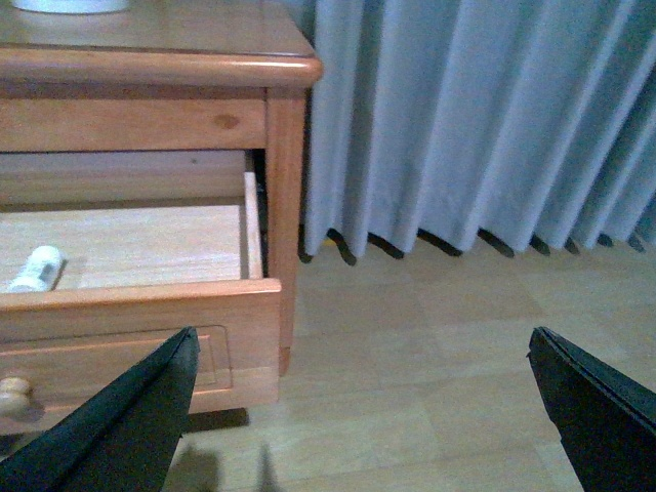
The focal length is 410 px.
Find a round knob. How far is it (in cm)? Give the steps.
Pixel: (15, 393)
Edge pixels: (15, 377), (15, 413)
Apparent size = 413 − 377 = 36 px
True size ≈ 2.4 cm
Depth = focal length × true size / apparent size = 410 × 2.4 / 36 = 27.3 cm
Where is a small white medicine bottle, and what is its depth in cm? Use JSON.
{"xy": [36, 268], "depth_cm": 38.3}
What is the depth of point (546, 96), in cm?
81.6
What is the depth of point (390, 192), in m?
0.911
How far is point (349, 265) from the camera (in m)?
0.967
